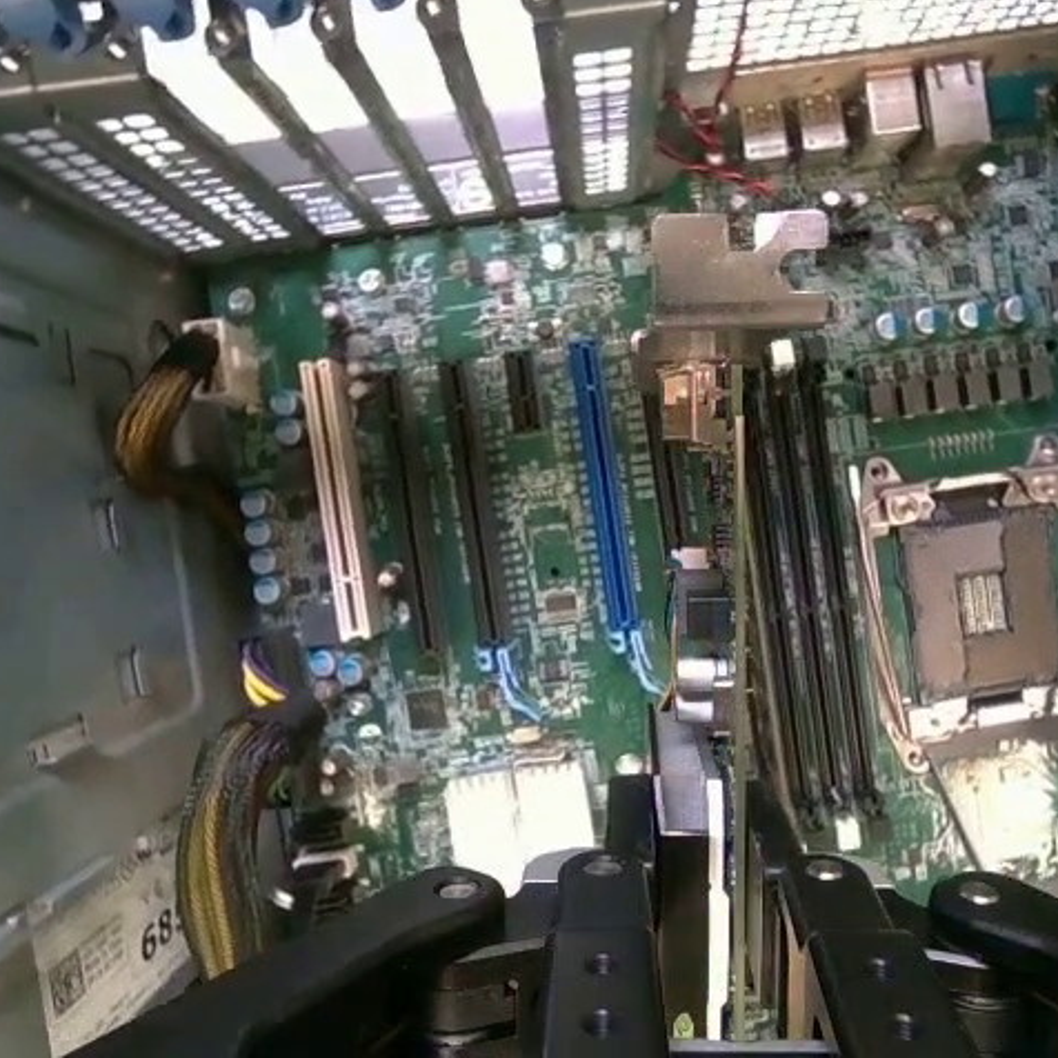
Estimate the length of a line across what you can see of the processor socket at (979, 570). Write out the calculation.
Actual span ≈ 8.0 cm
Opposite edges: (966, 477), (1001, 726)
Apparent span = √((1001 − 966)² + (726 − 477)²) = 251 px
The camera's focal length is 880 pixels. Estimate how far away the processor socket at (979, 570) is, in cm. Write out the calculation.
Depth = focal length × actual span / apparent span = 880 × 8.0 / 251 = 28.0 cm
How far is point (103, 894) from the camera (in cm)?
19.8
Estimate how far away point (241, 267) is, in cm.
27.6
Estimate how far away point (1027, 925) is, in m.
0.09
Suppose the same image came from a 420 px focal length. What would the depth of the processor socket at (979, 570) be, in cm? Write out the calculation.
Depth = focal length × actual span / apparent span = 420 × 8.0 / 251 = 13.4 cm
